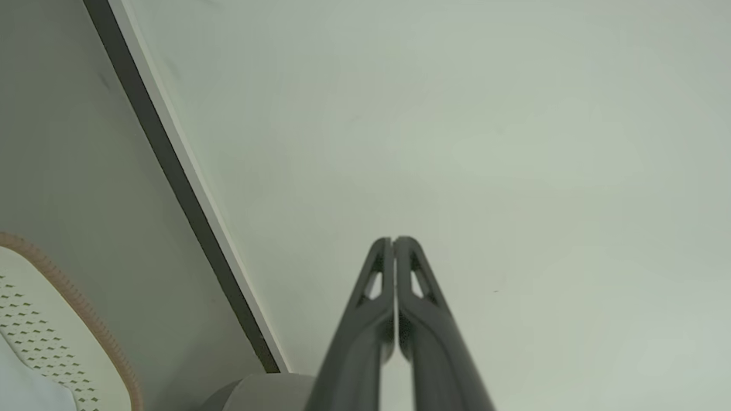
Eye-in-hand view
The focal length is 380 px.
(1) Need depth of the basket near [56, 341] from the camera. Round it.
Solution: The distance between the lens and the basket near [56, 341] is 40 cm.
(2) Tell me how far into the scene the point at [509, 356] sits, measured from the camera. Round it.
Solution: From the lens, the point at [509, 356] is about 87 cm away.
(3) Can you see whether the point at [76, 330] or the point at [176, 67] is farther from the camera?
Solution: Of the point at [76, 330] and the point at [176, 67], the one with the larger depth is the point at [176, 67].
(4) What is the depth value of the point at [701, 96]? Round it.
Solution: Along the camera's viewing axis, the point at [701, 96] is 54 cm out.
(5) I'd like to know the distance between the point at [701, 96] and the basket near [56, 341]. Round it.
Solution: The point at [701, 96] and the basket near [56, 341] are 91 cm apart.
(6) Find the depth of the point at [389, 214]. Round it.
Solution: Seen from the camera, the point at [389, 214] lies at a depth of 72 cm.
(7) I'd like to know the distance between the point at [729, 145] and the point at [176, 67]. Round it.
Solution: The distance separating the point at [729, 145] and the point at [176, 67] is roughly 91 cm.
